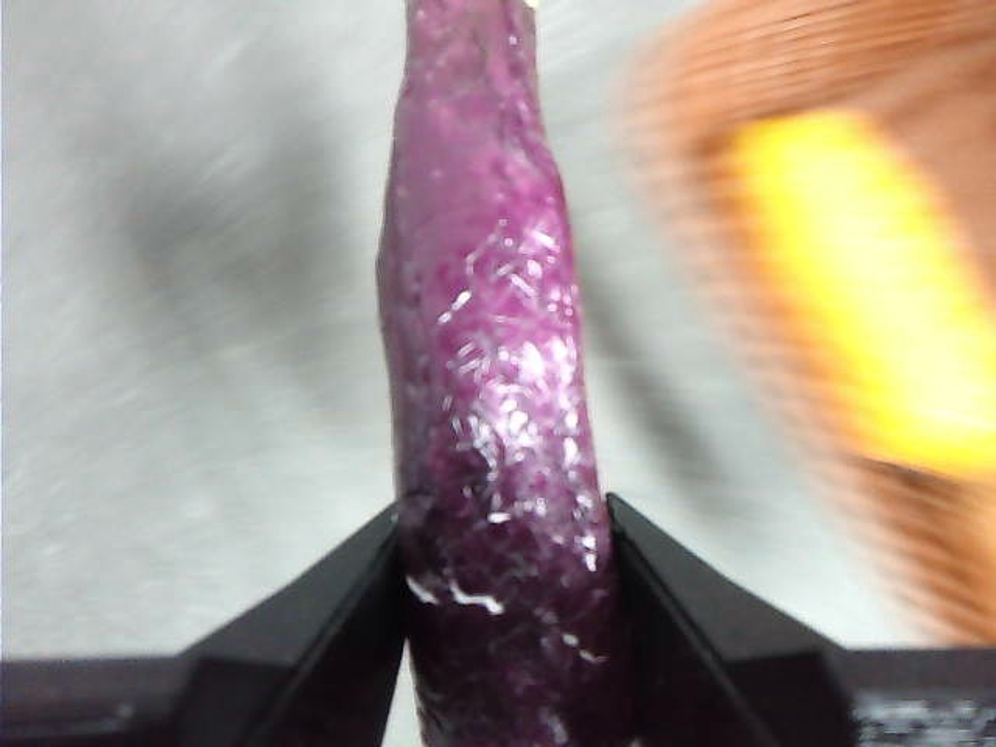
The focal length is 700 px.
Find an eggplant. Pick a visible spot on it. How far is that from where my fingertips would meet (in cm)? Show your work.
Where the fingertips would meet: at (509, 517), depth ~ 13.3 cm
Eggplant: at (517, 631), depth ~ 9.2 cm
Ahead = object depth - fingertip depth = 9.2 - 13.3 = -4.1 cm
Right of the fingertips ~ 0.1 cm
Down from the fingertips ~ 0.7 cm
Straight-line distance = sqrt(ahead**2 + right**2 + down**2) = sqrt((-4.1)**2 + 0.1**2 + 0.7**2) = 4.2 cm
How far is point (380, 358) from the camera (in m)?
0.345
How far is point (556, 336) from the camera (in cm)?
9.9
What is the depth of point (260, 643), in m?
0.073
